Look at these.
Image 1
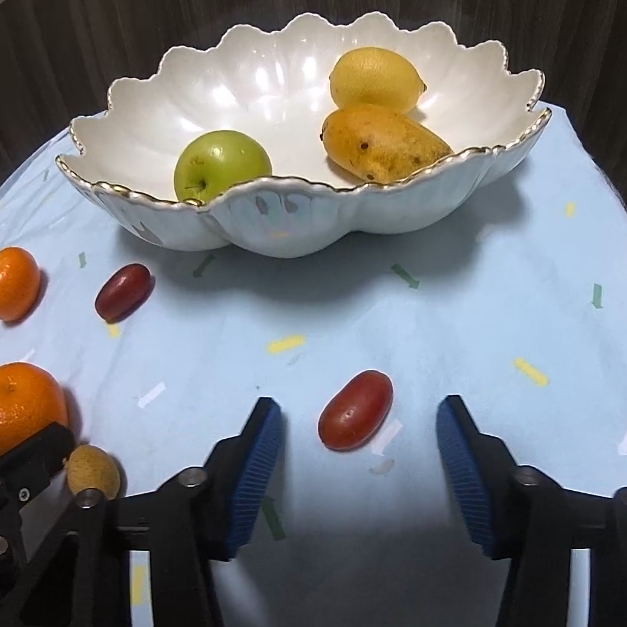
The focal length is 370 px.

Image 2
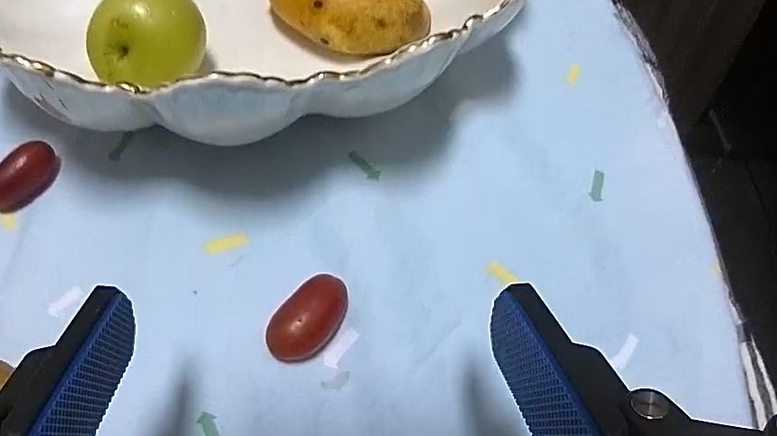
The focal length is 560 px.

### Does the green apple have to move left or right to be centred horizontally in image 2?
right

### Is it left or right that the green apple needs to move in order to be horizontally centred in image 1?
right

